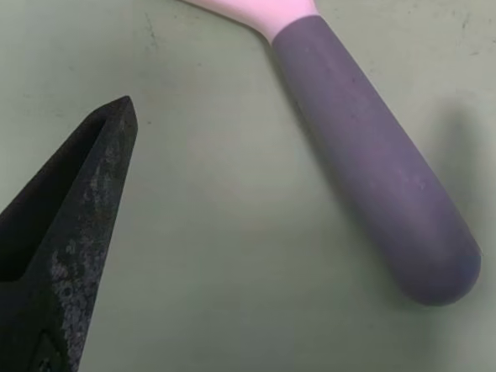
Teleop here, how wide is the grey handle so I can set the jaws? 0.022 meters.
If you measured the grey handle with a tape, what would you get along its longest side? 0.085 meters.
